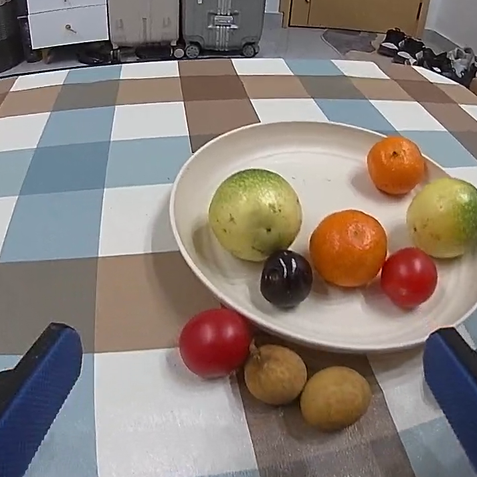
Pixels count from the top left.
[request] Would cropping away the right half of this picture keep the part of the cream plate at <321, 158> in view?
[reply] no
[request] Loading items starting from the right side of the image, is the red tomato at <410, 273> loaded before or after the dark stemmed fruit at <288, 273>?
[reply] before
[request] If the wrist camera rolled 180 degrees about its lens axis, on which side of the dark stemmed fruit at <288, 273> would the red tomato at <410, 273> appear, right or left?
[reply] left
[request] To blur out the part of the cream plate at <321, 158> for privacy, which half of the image can stay sharp, right or left?
[reply] left
